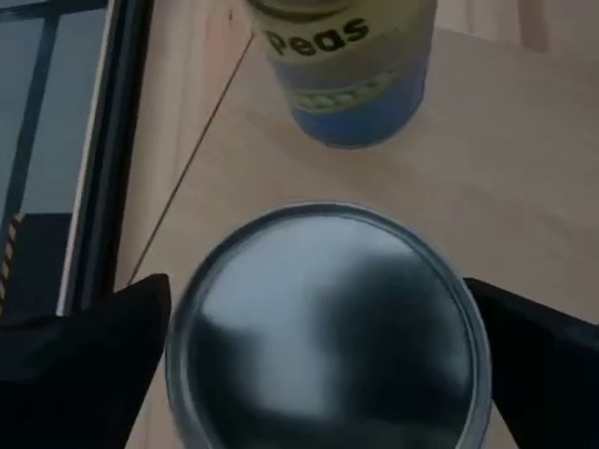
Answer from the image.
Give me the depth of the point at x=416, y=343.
Approx. 0.082 m.
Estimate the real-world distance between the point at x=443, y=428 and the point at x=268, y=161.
Approx. 0.146 m.
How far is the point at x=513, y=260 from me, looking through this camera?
Approx. 0.169 m.
